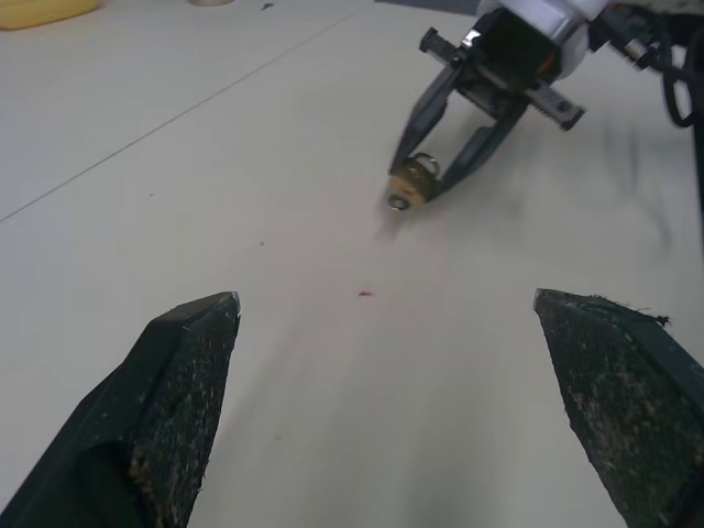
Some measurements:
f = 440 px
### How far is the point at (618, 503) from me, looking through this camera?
Approx. 71 millimetres

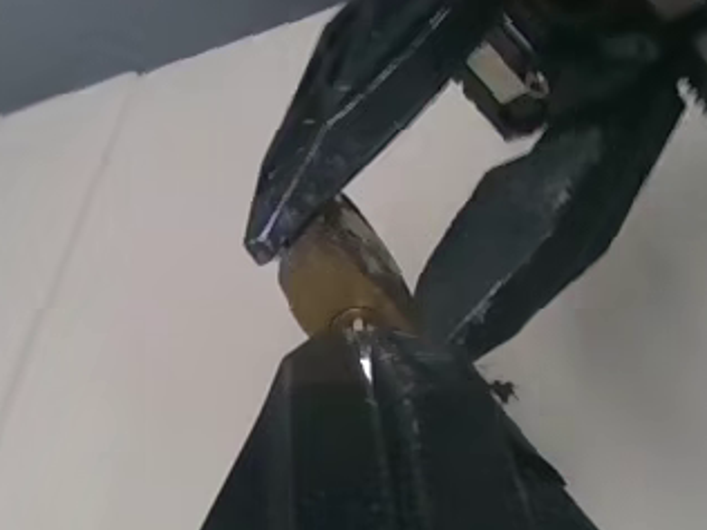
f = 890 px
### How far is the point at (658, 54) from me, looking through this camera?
Approx. 143 millimetres

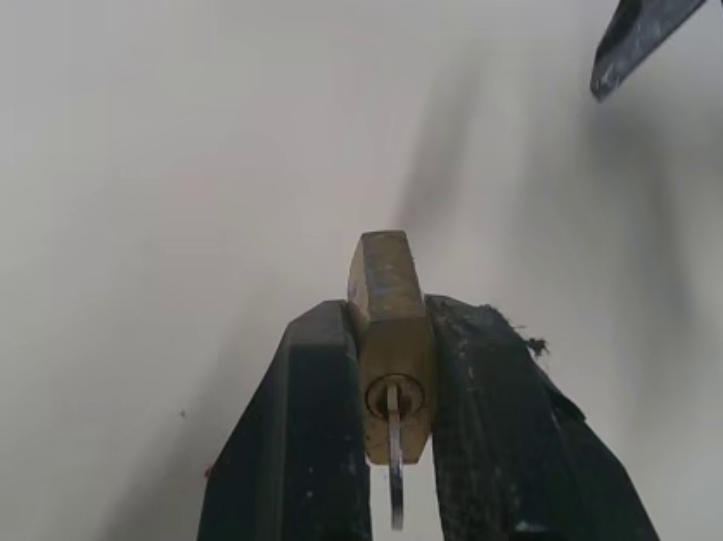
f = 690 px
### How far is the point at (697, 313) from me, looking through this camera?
Approx. 233 millimetres

